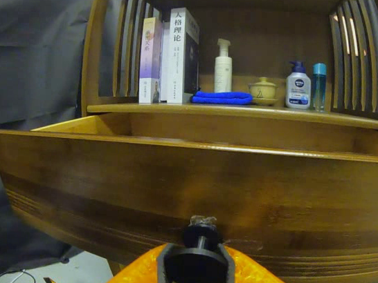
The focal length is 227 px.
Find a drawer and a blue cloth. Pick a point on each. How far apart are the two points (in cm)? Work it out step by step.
Drawer: pixel (237, 198), depth ≈ 14.6 cm
Blue cloth: pixel (221, 97), depth ≈ 49.3 cm
Offset across the image ≈ 19.0 cm
Depth offset = 49.3 − 14.6 = 34.7 cm
Straight-line distance = √(offset across the image² + depth offset²) = √(19.0² + 34.7²) = 39.6 cm
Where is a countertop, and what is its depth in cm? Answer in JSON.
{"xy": [340, 119], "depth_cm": 28.8}
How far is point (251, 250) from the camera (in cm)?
15.7
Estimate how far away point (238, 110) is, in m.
0.32
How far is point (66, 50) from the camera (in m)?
0.78
